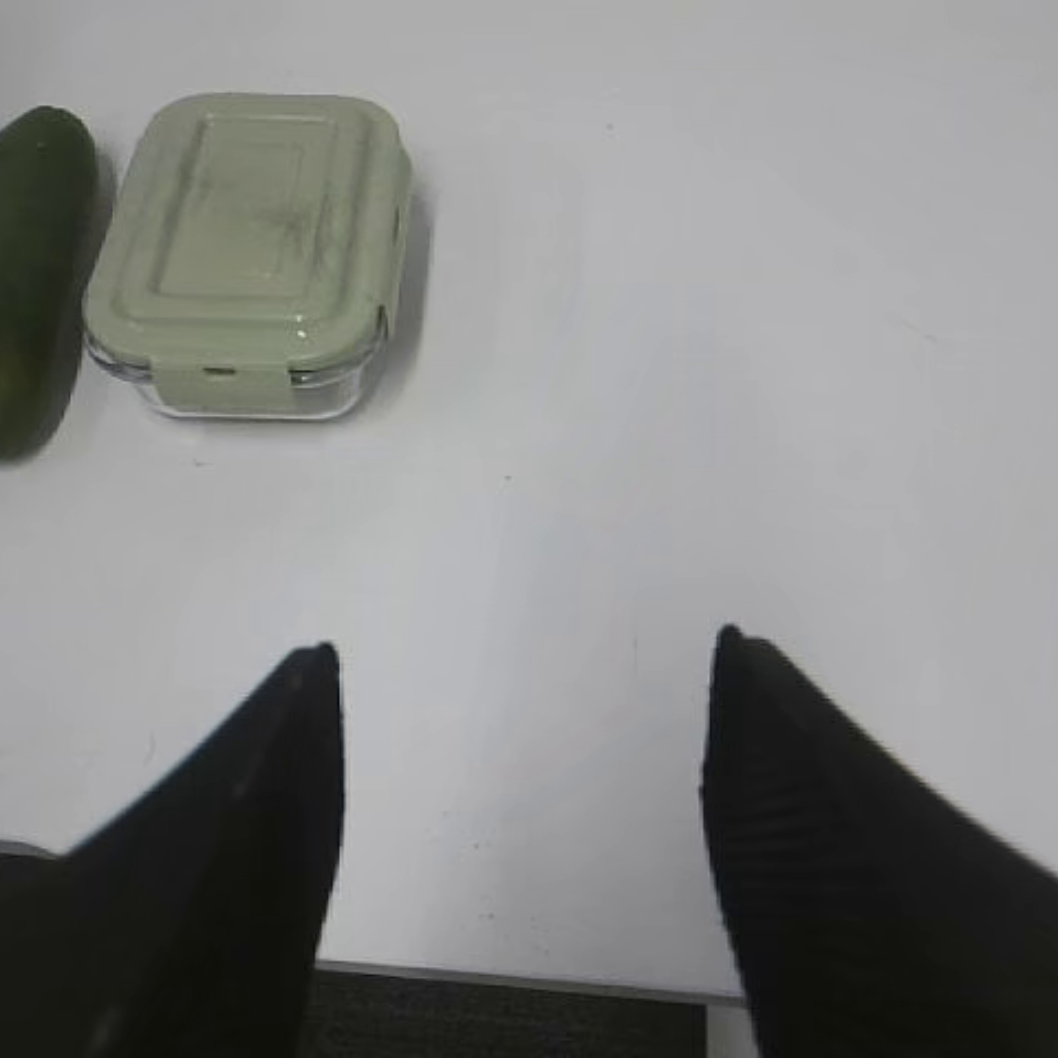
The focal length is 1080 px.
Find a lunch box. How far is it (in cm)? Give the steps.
Location: (256, 247)
Edges: (101, 246), (405, 266)
Size in pixels = sqrt((405 - 101)**2 + (266 - 246)**2) = 305 px
Physical size ~ 10.6 cm
Depth = focal length * physical size / size in pixels = 1080 * 10.6 / 305 = 37.5 cm
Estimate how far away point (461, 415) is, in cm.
41.7
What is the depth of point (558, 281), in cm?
45.8
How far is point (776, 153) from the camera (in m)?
0.505
